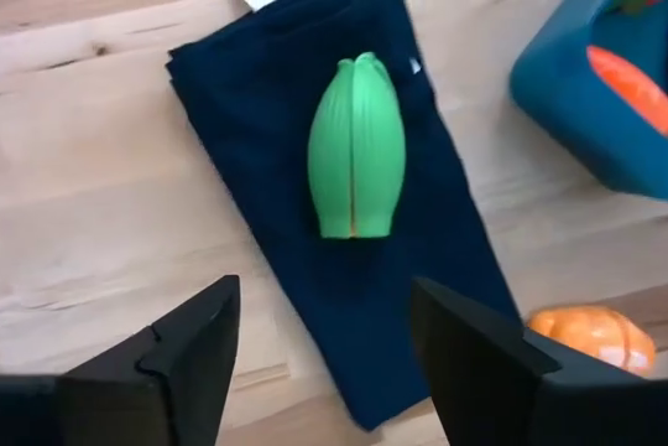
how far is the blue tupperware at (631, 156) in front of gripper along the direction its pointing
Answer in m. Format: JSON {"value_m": 0.097}
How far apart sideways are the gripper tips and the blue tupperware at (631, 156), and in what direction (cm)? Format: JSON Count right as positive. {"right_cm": 15.3}
